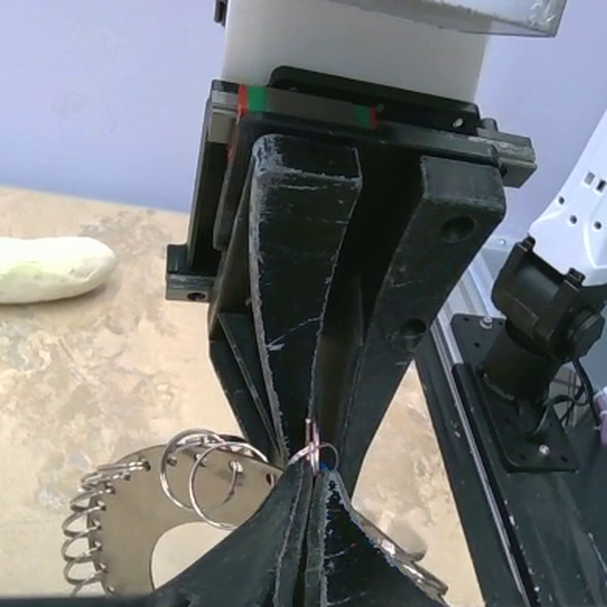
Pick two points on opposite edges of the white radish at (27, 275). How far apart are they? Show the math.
Real size ≈ 5.0 cm
Edge pixels: (27, 240), (27, 302)
Size in pixels = 302 − 240 = 62 px
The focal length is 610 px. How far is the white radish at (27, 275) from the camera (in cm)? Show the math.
Depth = focal length × real size / size in pixels = 610 × 5.0 / 62 = 49.2 cm
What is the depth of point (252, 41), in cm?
12.4
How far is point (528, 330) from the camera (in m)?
0.489
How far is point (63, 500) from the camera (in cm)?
38.7
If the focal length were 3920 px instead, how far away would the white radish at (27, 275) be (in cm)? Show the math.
Depth = focal length × real size / size in pixels = 3920 × 5.0 / 62 = 316.1 cm
